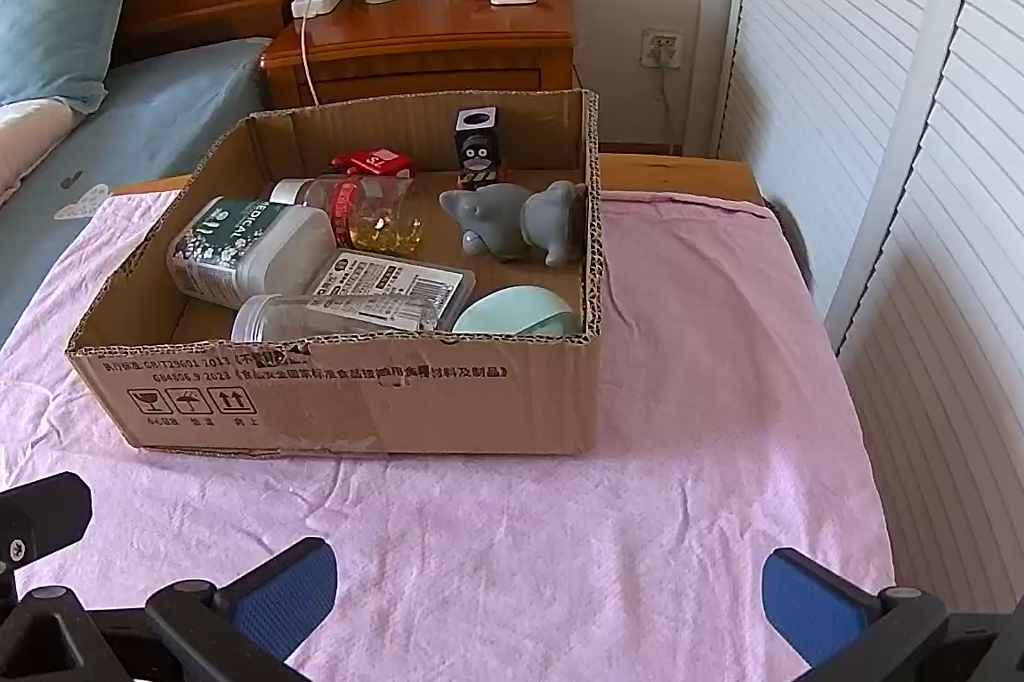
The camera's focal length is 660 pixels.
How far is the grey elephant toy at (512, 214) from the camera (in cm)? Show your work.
True size ≈ 4.1 cm
Edge pixels: (512, 184), (512, 260)
Size in pixels = 260 - 184 = 76 px
Distance = focal length * true size / size in pixels = 660 * 4.1 / 76 = 35.6 cm
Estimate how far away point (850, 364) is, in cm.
68.9
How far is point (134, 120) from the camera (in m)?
0.76
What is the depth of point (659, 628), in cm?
25.3
